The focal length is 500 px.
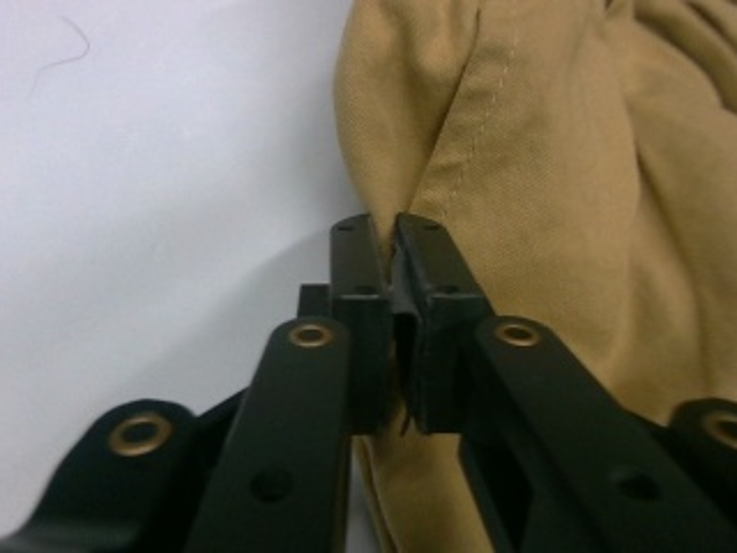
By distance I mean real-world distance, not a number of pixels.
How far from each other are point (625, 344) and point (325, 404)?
87 millimetres

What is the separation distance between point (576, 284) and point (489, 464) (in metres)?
0.055

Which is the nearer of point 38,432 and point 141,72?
point 38,432

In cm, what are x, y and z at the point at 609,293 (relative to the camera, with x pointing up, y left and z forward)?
(-0.4, -5.4, 11.5)

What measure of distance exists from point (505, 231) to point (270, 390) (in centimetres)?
7.0

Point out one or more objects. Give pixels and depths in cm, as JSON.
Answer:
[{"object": "trousers", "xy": [606, 173], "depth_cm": 12.8}]

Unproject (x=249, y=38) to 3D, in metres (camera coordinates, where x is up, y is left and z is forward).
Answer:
(0.067, 0.033, 0.139)

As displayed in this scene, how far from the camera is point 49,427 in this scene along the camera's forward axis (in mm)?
97

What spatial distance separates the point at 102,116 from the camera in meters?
0.123

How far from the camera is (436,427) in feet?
0.275

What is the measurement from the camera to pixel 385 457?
9.1 cm

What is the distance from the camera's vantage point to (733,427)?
0.064 metres

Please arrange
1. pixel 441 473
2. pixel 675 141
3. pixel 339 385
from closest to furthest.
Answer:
pixel 339 385 → pixel 441 473 → pixel 675 141

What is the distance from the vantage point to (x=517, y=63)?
119mm

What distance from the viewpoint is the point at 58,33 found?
0.130 m

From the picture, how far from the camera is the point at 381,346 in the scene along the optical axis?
82 millimetres

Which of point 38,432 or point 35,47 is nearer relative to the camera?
point 38,432

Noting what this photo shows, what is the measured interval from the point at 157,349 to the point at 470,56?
9.7 centimetres
